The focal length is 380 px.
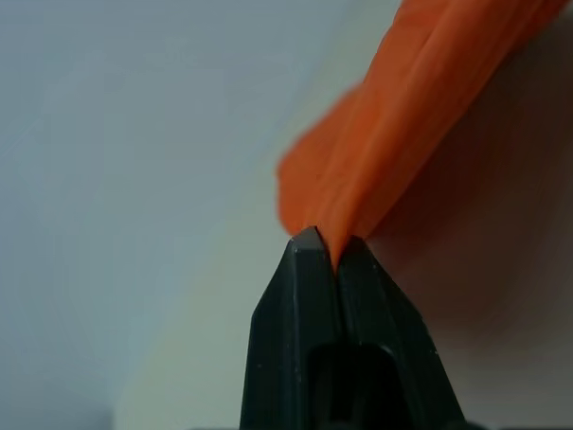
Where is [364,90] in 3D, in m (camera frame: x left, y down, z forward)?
(-0.029, -0.047, 0.141)

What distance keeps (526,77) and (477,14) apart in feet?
0.294

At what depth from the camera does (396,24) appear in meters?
0.163

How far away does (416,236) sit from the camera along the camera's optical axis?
0.189m

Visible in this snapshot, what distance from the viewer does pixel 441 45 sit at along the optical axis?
12.4 centimetres

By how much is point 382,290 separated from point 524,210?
0.467 feet

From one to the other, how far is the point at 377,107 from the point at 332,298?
0.081 m

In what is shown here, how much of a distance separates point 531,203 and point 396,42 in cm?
10.0

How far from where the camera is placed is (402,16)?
6.43 inches

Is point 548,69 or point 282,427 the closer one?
point 282,427

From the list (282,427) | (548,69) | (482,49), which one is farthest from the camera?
(548,69)

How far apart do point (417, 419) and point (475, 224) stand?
0.138 m

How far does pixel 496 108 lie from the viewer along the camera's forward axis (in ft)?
0.633

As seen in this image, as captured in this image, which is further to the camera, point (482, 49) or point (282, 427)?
point (482, 49)

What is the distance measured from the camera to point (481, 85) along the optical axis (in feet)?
0.456

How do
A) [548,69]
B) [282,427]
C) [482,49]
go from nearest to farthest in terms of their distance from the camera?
[282,427], [482,49], [548,69]

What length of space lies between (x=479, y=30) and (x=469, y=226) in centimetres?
8.6

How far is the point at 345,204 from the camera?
0.086 m

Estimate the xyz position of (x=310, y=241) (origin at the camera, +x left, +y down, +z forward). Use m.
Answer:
(-0.005, 0.006, 0.080)

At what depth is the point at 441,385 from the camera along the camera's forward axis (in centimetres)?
6.2

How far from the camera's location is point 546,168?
0.177 meters

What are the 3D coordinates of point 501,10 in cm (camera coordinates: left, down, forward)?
(-7.5, -7.2, 13.0)
